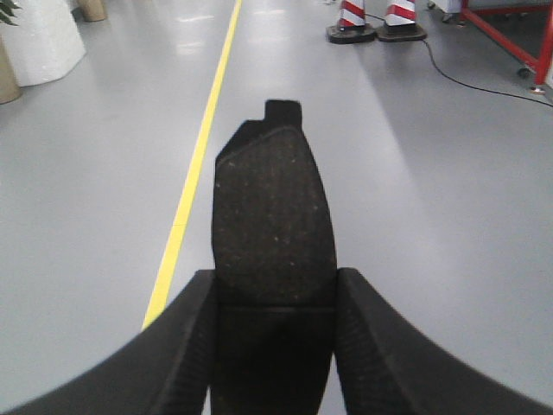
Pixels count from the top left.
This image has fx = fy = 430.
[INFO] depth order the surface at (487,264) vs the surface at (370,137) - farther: the surface at (370,137)
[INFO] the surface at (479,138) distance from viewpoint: 2.09 m
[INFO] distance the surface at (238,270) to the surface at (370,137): 2.13 m
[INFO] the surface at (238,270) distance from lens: 0.12 m
